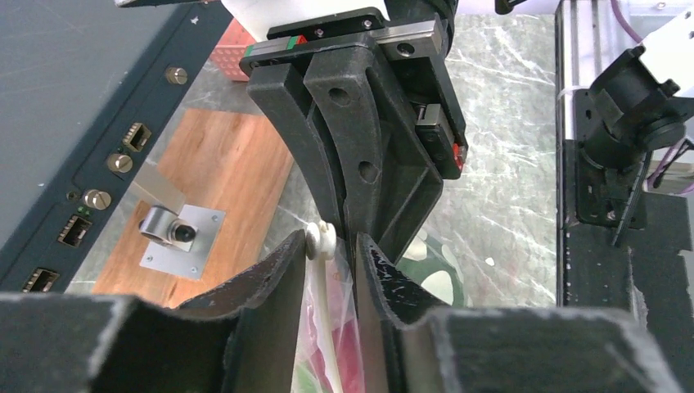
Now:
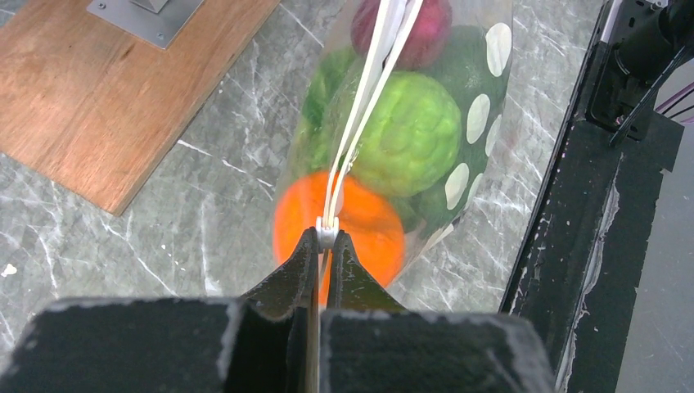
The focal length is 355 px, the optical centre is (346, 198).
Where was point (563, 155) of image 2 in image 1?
[568, 267]
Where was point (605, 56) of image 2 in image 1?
[575, 153]
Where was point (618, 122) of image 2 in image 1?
[610, 217]
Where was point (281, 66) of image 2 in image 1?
hidden
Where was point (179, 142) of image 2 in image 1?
hidden
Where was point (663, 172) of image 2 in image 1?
[682, 254]
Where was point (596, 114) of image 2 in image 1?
[586, 215]
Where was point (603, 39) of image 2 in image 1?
[568, 137]
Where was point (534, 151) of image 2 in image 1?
[538, 271]
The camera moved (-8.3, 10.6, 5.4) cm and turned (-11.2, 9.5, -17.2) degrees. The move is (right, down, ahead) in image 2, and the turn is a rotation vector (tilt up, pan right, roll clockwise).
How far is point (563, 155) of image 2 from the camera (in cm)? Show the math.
Same point in image 1: (568, 267)
Lens distortion: small
Corrected for the turn = (568, 267) rotated by (11.2, -9.5, 17.2) degrees = (472, 242)
Disparity in x = 472 - 563 = -91 px
Pixels from centre = 472 - 346 = 126 px
Depth = (focal length * move right - pixels from centre * move ahead) / disparity = (355 * (-8.3) - 126 * 5.4) / (-91) = (-2946.5 - 680.4) / (-91) = -3626.9 / (-91) = 39.9 cm
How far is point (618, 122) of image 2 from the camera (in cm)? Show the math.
Same point in image 1: (610, 217)
Lens distortion: small
Corrected for the turn = (610, 217) rotated by (11.2, -9.5, 17.2) degrees = (521, 211)
Disparity in x = 521 - 618 = -97 px
Pixels from centre = 521 - 346 = 175 px
Depth = (focal length * move right - pixels from centre * move ahead) / disparity = (355 * (-8.3) - 175 * 5.4) / (-97) = (-2946.5 - 945) / (-97) = -3891.5 / (-97) = 40.1 cm
